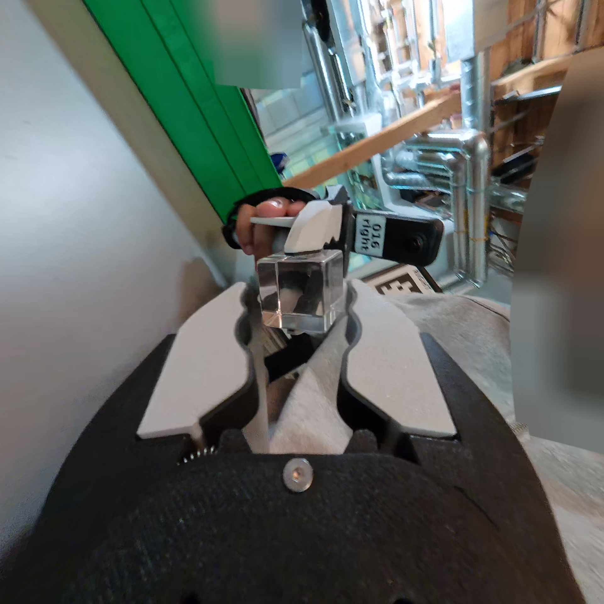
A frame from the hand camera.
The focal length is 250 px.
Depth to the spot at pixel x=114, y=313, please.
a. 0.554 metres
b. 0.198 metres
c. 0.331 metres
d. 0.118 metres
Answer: d.
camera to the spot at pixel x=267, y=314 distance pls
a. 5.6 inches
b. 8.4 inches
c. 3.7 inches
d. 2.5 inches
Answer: a.
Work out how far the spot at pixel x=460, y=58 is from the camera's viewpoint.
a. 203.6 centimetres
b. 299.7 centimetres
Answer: a.
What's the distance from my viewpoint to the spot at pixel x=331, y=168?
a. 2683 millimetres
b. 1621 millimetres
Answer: a.
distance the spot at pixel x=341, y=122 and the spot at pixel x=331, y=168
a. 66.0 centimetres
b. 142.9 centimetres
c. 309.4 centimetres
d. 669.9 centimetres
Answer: c.
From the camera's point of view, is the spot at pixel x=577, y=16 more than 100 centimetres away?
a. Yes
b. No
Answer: a.
